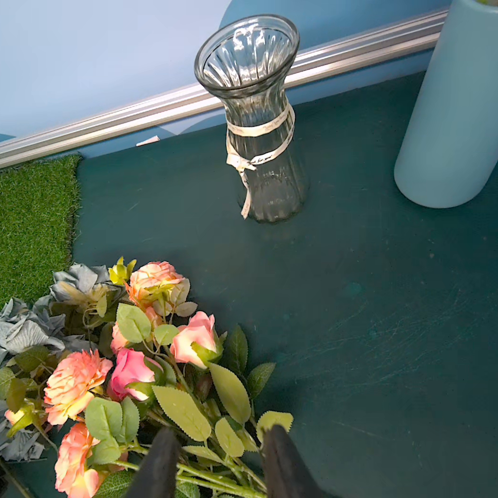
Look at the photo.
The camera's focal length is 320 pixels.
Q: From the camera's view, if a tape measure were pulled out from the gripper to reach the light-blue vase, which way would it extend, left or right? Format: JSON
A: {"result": "right"}
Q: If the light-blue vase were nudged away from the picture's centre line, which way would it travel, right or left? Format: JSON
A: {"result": "right"}
